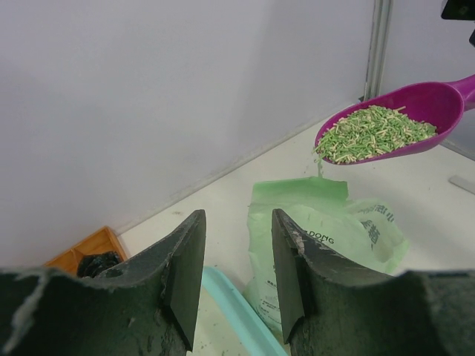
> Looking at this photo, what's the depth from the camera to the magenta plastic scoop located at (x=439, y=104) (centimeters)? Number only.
24.1
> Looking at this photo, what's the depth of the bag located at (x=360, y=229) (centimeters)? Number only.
32.3
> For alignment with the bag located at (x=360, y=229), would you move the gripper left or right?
right
